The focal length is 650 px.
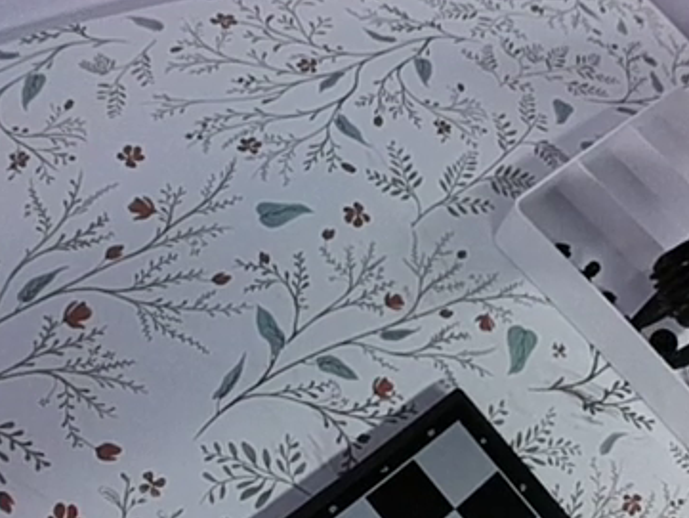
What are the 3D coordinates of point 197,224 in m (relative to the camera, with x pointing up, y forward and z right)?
(0.020, 0.363, -0.083)

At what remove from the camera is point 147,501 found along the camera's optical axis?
0.914 feet

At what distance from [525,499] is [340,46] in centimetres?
34.1

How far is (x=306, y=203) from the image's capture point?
0.39 m

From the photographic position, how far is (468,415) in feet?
1.05

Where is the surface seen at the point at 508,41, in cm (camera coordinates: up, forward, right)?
(19.0, 53.0, 13.8)

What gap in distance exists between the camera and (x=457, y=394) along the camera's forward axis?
0.32 meters

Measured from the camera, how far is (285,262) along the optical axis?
36.2 centimetres

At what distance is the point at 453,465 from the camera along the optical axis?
0.30 meters

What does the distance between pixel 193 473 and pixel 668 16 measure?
29.12 inches

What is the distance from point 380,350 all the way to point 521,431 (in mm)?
90

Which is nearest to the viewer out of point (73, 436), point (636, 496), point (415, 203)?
point (73, 436)

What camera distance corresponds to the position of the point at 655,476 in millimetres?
339

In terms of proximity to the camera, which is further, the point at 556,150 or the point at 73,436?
the point at 556,150

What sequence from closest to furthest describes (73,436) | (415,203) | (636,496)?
(73,436) < (636,496) < (415,203)

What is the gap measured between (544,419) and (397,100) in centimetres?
24.2

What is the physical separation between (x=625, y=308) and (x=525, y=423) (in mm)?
115

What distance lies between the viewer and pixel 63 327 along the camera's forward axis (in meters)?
0.31

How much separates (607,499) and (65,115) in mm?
400

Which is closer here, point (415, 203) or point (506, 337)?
point (506, 337)

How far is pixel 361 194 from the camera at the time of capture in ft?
1.31

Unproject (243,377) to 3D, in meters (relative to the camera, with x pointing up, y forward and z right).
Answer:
(-0.059, 0.322, -0.051)

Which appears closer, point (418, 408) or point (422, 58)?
point (418, 408)
